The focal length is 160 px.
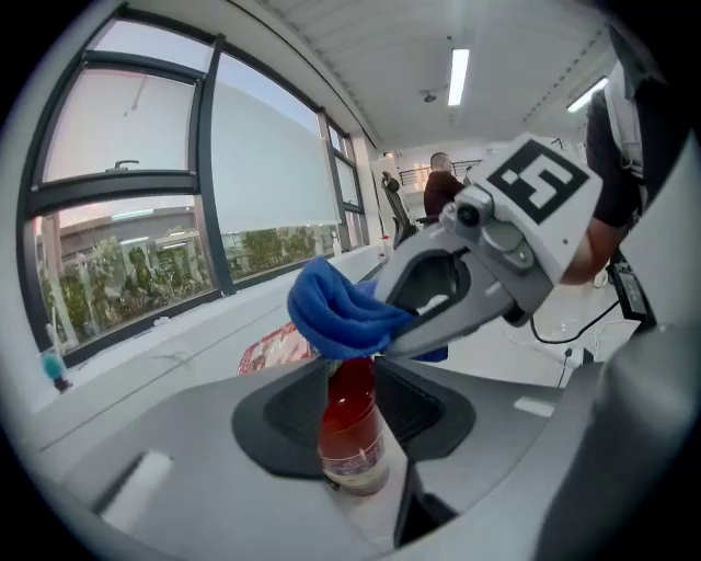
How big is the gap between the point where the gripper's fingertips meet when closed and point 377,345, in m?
0.015

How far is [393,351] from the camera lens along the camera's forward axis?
109 mm

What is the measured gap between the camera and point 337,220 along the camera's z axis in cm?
212.4

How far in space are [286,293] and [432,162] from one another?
1694 millimetres

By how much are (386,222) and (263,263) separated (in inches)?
91.07

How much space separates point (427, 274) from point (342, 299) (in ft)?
0.297

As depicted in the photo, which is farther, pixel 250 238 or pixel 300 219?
pixel 300 219

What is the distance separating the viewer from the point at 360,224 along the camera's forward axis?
295.1 cm

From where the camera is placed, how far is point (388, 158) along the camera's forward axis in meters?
2.490

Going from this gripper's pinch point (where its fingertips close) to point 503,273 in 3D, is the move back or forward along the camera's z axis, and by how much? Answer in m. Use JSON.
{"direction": "back", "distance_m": 0.020}

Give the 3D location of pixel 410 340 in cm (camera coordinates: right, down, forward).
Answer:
(4.2, 4.4, 10.6)

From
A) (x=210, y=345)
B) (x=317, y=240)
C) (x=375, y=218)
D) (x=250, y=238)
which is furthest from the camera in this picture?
(x=375, y=218)

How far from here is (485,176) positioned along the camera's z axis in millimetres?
92

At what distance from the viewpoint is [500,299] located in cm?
8.6

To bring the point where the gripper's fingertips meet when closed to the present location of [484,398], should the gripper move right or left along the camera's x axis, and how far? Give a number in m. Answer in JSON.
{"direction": "right", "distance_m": 0.039}

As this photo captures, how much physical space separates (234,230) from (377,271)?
76.06 inches

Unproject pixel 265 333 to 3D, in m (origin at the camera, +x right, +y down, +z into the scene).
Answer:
(-0.383, 0.261, 0.695)

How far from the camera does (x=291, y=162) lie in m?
1.349

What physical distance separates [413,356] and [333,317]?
0.233 feet

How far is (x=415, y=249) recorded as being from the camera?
0.459 ft

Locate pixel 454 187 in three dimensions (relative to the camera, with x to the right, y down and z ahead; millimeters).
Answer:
(878, -746, 1144)

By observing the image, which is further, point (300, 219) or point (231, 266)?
point (300, 219)

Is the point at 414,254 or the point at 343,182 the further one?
the point at 343,182

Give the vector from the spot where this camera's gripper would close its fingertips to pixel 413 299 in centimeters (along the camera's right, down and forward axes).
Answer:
(5.5, -3.1, 4.5)

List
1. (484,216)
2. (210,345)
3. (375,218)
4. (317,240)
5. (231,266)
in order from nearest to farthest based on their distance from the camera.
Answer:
(484,216)
(210,345)
(231,266)
(317,240)
(375,218)

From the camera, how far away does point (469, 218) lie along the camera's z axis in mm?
104

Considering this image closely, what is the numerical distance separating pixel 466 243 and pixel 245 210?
1.215 metres
